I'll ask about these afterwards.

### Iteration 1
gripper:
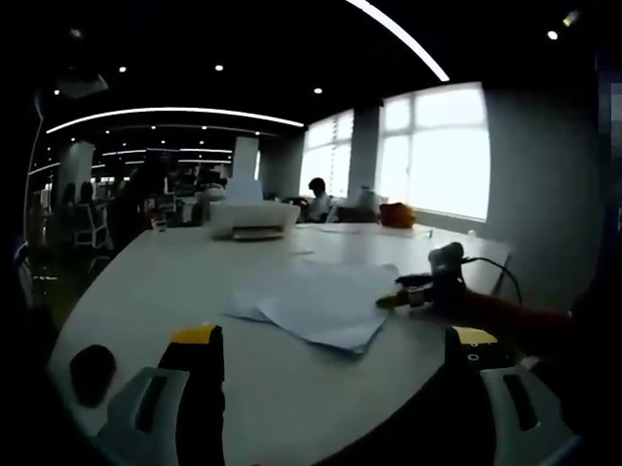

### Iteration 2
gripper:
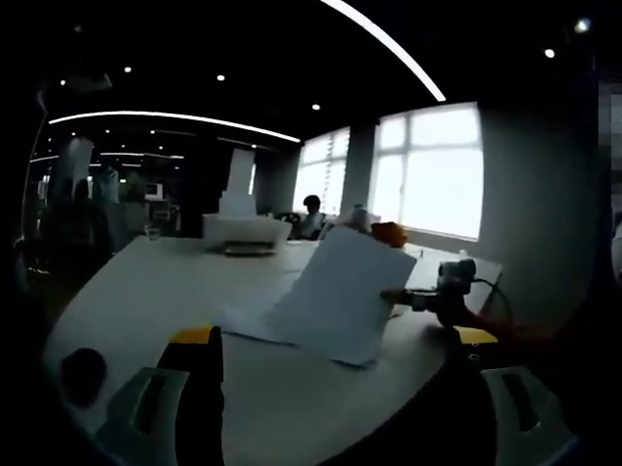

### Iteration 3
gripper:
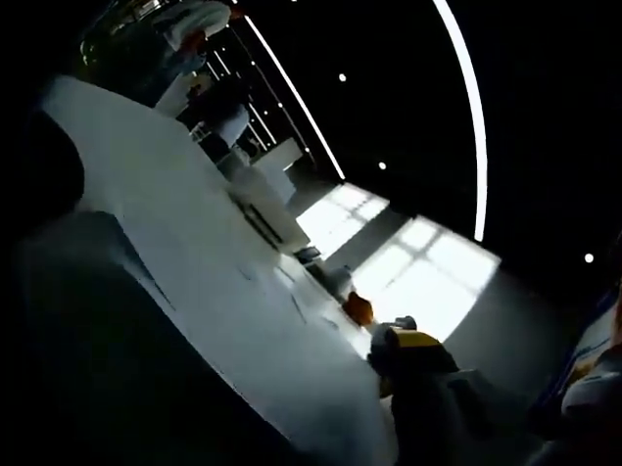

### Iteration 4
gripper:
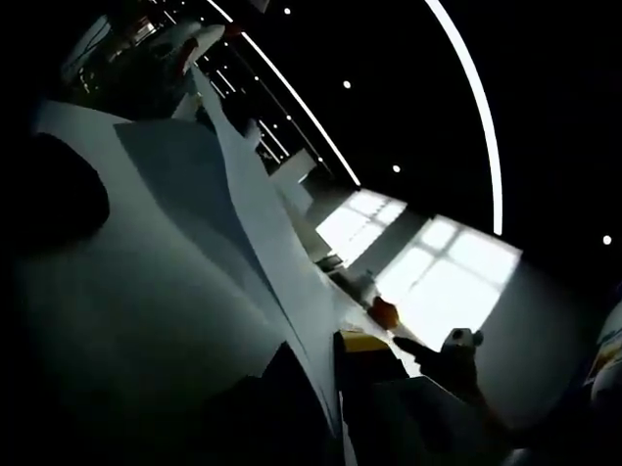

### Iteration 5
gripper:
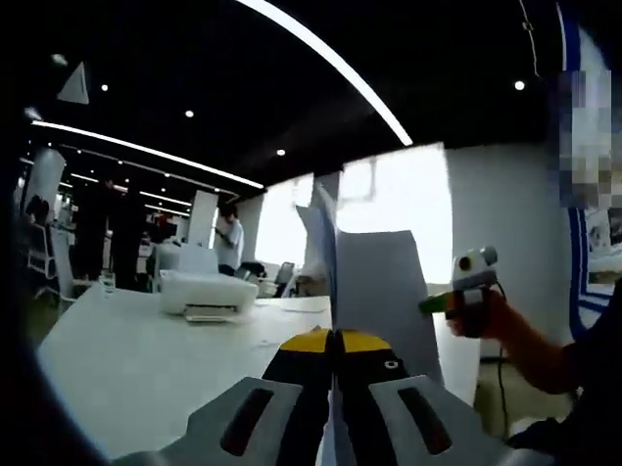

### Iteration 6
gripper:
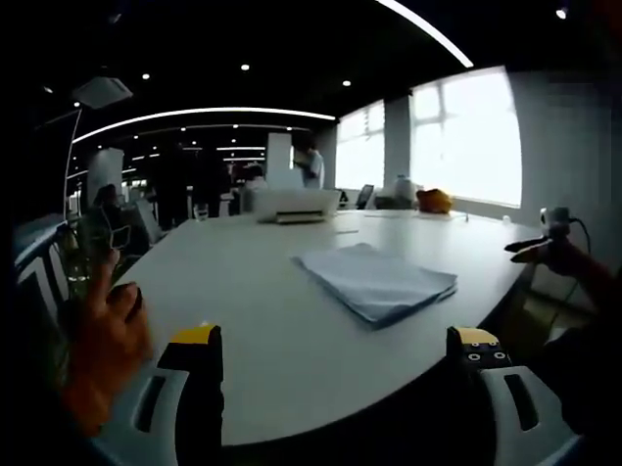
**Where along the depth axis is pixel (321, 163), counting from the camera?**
116.4 in.

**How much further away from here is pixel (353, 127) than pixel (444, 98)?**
80.8 in.

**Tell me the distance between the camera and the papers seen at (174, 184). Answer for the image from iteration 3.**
10.7 in.

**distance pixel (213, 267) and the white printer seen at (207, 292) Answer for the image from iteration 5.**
12.0 in.

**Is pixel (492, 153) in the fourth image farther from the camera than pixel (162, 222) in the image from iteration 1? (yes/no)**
Yes.

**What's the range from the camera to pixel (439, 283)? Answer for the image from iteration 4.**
89.5 in.

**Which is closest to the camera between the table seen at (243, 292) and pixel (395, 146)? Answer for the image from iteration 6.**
The table seen at (243, 292).

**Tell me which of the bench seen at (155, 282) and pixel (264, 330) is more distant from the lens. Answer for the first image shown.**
The bench seen at (155, 282).

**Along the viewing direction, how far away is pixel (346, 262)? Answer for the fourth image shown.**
141.1 in.

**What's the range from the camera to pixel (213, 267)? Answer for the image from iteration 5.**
39.3 in.

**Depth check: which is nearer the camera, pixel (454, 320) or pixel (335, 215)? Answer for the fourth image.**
Pixel (454, 320).

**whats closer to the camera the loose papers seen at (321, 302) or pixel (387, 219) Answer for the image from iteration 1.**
The loose papers seen at (321, 302).

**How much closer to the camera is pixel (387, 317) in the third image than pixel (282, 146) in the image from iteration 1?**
135.4 in.

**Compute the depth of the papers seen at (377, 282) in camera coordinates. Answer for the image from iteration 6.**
13.5 in.

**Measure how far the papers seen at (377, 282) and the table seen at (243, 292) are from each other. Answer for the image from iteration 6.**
9.0 in.

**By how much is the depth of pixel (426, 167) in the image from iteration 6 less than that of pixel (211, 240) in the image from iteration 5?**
109.1 in.

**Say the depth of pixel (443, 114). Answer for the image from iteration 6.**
80.5 in.

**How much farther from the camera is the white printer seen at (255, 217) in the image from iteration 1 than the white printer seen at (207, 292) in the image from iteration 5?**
8.2 in.

